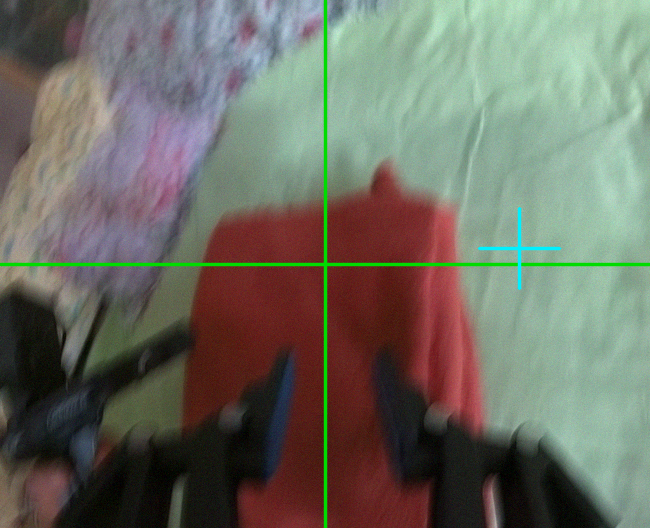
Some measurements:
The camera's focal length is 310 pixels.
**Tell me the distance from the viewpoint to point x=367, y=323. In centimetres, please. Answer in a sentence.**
Point x=367, y=323 is at a depth of 15.3 cm.

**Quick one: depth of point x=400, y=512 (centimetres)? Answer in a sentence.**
From the lens, point x=400, y=512 is about 9.8 cm away.

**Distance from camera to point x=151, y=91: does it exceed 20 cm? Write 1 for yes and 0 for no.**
1

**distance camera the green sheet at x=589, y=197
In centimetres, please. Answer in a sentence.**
Relative to the camera, the green sheet at x=589, y=197 sits at a depth of 13.2 cm.

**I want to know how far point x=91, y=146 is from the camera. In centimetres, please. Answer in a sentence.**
In camera coordinates, point x=91, y=146 has a depth of 46.2 cm.

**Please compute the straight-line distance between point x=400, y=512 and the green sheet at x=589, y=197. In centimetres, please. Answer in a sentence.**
The estimated distance from the green sheet at x=589, y=197 to point x=400, y=512 is 19.5 cm.

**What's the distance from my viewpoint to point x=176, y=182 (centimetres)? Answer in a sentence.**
The camera is separated from point x=176, y=182 by 46.0 cm.

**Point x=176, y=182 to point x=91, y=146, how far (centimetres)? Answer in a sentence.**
The distance from point x=176, y=182 to point x=91, y=146 is 24.9 cm.

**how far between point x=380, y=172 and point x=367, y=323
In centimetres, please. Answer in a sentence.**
The 3D distance between point x=380, y=172 and point x=367, y=323 comes to 9.9 cm.

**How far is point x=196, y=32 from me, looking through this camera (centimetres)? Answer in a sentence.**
The z-distance from the camera to point x=196, y=32 is 33.2 cm.

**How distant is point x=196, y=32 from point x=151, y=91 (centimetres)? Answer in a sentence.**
The segment joining point x=151, y=91 and point x=196, y=32 has a length of 20.8 cm.

